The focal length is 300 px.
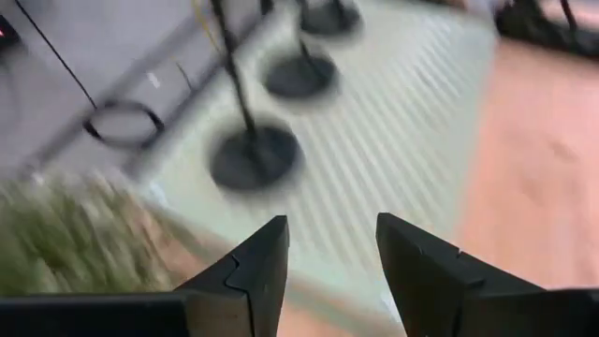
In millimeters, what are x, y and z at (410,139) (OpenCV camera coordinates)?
(85, -26, 238)

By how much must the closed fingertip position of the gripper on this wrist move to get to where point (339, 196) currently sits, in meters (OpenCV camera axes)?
(0.016, -0.002, 0.101)

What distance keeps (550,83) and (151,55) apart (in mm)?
1739

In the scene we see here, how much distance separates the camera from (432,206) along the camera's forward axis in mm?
208

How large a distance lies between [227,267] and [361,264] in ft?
0.44

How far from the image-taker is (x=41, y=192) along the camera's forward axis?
176 millimetres

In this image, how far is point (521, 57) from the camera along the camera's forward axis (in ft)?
1.67

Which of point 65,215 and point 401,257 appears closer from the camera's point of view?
point 401,257

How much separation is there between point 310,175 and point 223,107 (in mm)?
97

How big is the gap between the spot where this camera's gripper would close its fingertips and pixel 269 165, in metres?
0.11

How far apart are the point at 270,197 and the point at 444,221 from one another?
0.12 meters

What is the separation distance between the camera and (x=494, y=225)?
35.0cm

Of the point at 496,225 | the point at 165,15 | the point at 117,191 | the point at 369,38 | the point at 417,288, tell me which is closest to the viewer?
the point at 417,288

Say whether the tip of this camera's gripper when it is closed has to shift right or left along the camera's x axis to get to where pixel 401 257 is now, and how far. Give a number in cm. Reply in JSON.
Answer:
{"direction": "right", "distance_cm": 1.8}

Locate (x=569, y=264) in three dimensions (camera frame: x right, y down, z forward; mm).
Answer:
(293, 102, 328)

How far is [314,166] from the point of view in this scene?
0.731 feet

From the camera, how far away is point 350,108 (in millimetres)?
254

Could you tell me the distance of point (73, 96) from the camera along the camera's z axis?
4.648ft

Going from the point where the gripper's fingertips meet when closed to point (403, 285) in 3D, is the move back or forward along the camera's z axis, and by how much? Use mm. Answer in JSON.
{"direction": "back", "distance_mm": 26}

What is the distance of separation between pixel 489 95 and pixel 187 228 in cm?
47.4

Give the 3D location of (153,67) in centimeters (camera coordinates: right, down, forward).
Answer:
(-78.0, -54.2, 157.5)

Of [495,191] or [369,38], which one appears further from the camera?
[495,191]

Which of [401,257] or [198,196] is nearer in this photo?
[401,257]

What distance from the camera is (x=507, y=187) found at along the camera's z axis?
0.38 metres

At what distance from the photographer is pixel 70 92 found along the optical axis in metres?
1.43

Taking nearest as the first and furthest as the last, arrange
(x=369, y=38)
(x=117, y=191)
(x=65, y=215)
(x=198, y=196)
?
(x=65, y=215), (x=117, y=191), (x=198, y=196), (x=369, y=38)
